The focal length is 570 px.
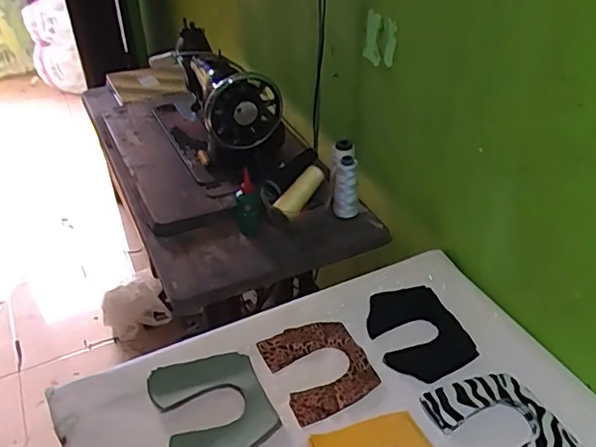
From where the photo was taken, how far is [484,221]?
2.833ft

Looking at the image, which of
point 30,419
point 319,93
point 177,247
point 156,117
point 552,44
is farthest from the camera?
point 30,419

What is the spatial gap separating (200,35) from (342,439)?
1.055 meters

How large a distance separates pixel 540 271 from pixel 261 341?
0.391 meters

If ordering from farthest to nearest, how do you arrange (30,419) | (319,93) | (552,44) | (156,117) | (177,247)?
(30,419)
(156,117)
(319,93)
(177,247)
(552,44)

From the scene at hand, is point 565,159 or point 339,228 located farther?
point 339,228

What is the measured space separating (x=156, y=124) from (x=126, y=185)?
25.1cm

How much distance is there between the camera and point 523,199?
0.778 m

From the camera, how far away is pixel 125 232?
97.37 inches

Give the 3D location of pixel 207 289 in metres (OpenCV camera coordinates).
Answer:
(-0.141, 0.103, 0.892)

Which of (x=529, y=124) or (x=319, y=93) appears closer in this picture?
(x=529, y=124)

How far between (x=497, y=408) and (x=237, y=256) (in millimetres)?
486

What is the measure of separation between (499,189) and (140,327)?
132.0cm

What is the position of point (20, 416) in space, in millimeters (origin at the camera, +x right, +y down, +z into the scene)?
(-781, 542, 1611)

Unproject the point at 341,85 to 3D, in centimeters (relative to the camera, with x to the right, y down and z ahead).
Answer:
(8.7, -27.8, 115.4)

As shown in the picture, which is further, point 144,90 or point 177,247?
point 144,90

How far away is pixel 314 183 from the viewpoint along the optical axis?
39.92 inches

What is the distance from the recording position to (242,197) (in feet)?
3.196

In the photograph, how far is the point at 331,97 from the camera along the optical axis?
1166 millimetres

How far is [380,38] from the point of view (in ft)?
3.160

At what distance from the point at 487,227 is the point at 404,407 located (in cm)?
31.3

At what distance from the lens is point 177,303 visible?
2.966 feet

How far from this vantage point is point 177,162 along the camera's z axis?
1.237 meters
